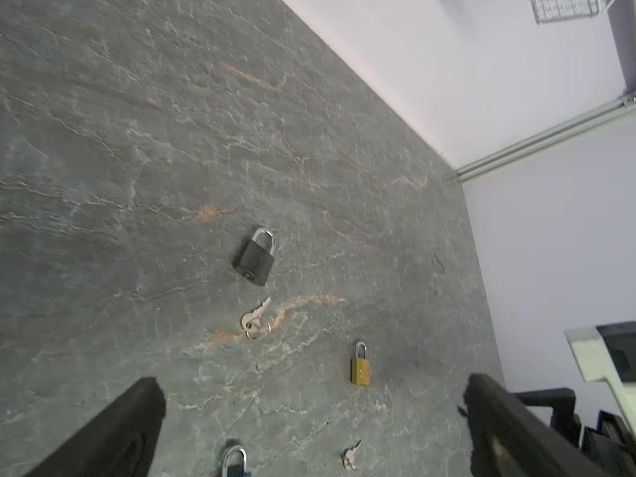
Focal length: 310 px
[request] Tell me how much farther the gripper must advance to line up with the brass padlock at [361, 370]. Answer in millimeters. Just the number.
[reply] 170
[request] Is the brass padlock at [361, 370] leftward or rightward of the gripper?
[reply] right
[request] What's the forward offset of the black padlock at [257, 258] from the fingertips along the tool axis? Answer in millimeters. Just the number.
[reply] 179
